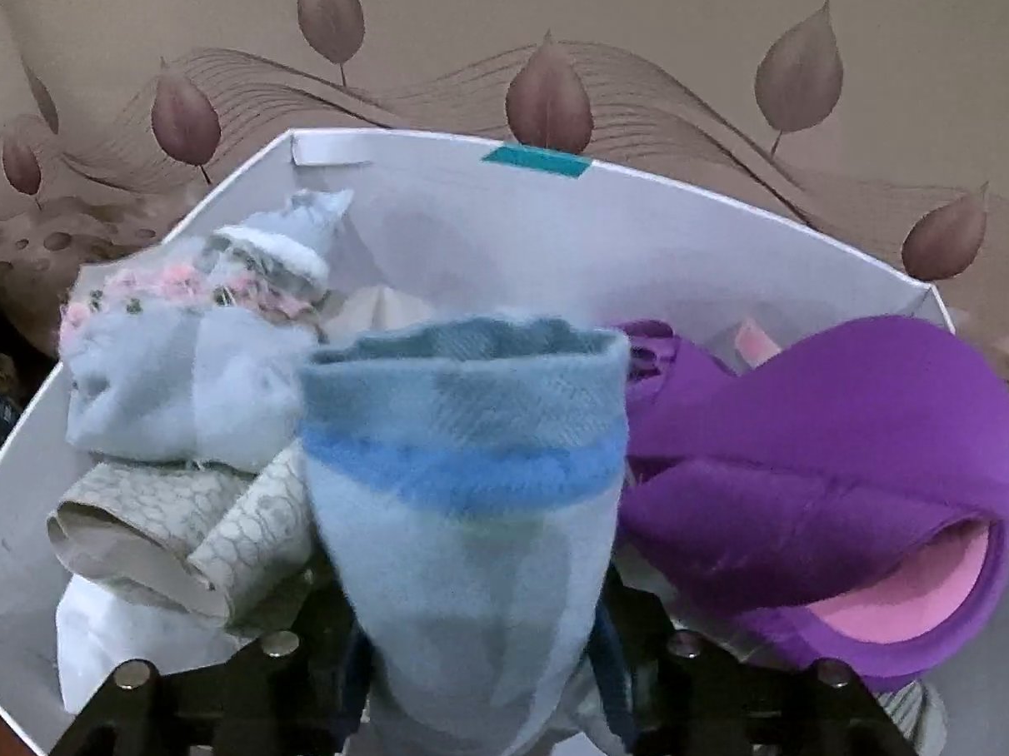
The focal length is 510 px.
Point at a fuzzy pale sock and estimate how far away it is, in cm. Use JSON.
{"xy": [182, 367], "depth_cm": 9.5}
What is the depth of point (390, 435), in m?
0.067
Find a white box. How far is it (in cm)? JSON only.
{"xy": [782, 251], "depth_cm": 16.5}
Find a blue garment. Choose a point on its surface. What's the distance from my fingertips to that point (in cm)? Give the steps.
Where the fingertips would meet: pixel (484, 550), depth ≈ 12.9 cm
Blue garment: pixel (466, 500), depth ≈ 6.8 cm
Forward = object depth - fingertip depth = 6.8 - 12.9 = -6.1 cm
Right of the fingertips ≈ -0.3 cm
Down from the fingertips ≈ -2.4 cm
Straight-line distance = √(forward² + right² + down²) = √((-6.1)² + (-0.3)² + (-2.4)²) = 6.6 cm
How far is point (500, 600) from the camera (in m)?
0.075
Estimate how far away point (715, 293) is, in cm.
19.1
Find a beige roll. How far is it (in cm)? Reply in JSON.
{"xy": [182, 542], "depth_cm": 8.3}
